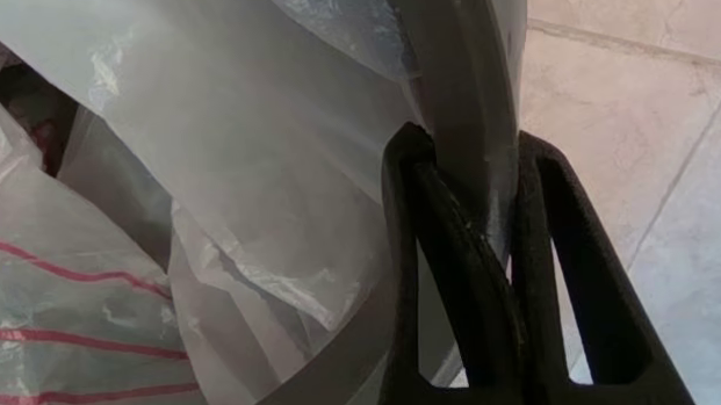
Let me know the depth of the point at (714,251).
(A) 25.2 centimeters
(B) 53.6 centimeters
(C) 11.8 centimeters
B
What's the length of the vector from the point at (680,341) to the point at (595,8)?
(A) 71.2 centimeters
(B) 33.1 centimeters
B
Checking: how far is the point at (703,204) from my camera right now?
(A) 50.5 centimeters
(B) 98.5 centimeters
A
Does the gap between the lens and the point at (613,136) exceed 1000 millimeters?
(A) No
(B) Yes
A
